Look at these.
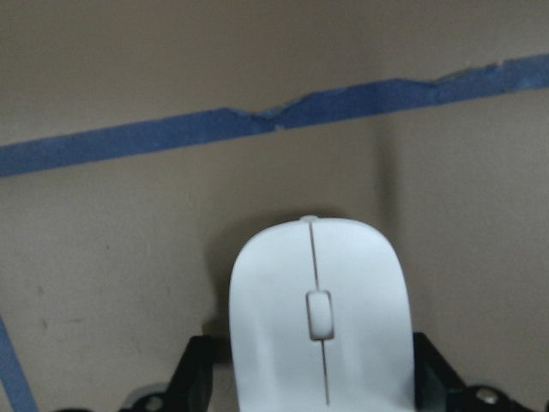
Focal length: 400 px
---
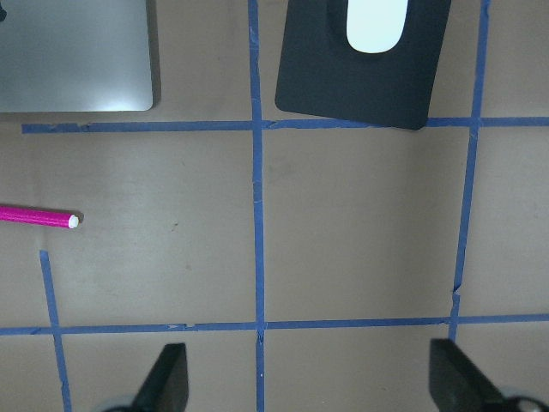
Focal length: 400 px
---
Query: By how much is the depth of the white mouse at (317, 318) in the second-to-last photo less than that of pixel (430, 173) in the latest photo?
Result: 32.8 cm
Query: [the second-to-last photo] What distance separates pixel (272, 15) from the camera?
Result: ~12.0 cm
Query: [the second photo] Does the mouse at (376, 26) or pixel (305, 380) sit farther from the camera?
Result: pixel (305, 380)
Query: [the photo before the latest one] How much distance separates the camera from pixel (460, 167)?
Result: ~13.2 cm
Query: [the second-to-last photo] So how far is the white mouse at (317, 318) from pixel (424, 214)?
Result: ~5.1 cm
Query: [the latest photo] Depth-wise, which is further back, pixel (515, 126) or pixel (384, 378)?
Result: pixel (384, 378)
